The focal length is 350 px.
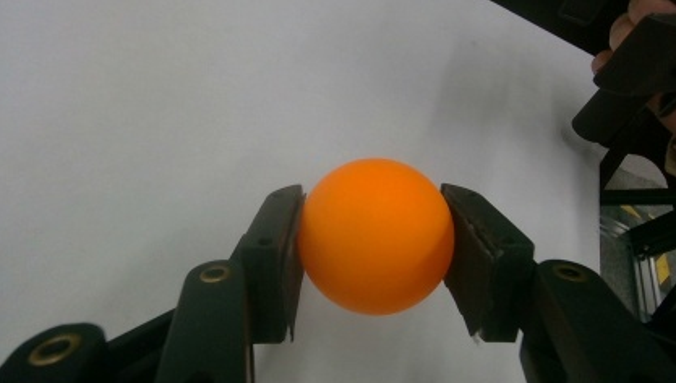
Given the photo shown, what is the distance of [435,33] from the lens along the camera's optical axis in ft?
0.879

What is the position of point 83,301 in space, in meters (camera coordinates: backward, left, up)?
(-0.118, 0.086, -0.037)

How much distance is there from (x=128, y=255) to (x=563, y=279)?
0.136 metres

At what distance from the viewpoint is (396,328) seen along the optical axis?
142 mm

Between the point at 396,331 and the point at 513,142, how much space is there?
15.1cm

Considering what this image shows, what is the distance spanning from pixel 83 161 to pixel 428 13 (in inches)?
10.22

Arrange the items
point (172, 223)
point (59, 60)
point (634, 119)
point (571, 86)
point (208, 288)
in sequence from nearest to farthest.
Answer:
point (208, 288), point (172, 223), point (59, 60), point (634, 119), point (571, 86)

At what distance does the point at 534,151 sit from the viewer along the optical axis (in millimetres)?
226

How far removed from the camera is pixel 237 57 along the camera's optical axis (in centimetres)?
20.0

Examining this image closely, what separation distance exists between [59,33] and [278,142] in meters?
0.123

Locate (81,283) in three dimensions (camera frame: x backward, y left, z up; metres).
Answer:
(-0.121, 0.089, -0.032)

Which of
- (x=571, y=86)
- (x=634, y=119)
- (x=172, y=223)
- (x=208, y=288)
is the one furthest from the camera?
(x=571, y=86)

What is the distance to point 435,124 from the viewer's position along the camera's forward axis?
214 millimetres

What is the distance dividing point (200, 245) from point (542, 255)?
0.168 m

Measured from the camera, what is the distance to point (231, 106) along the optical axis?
0.590ft

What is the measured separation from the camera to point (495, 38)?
289 millimetres

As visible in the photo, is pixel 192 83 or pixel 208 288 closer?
pixel 208 288

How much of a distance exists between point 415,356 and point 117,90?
0.589 ft

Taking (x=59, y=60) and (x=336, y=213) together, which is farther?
(x=59, y=60)

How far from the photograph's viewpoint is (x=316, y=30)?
233 mm

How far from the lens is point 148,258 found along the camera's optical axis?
5.15 inches

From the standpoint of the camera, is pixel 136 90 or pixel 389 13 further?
pixel 389 13

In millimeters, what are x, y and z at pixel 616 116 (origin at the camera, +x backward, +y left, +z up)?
(-205, -164, 44)
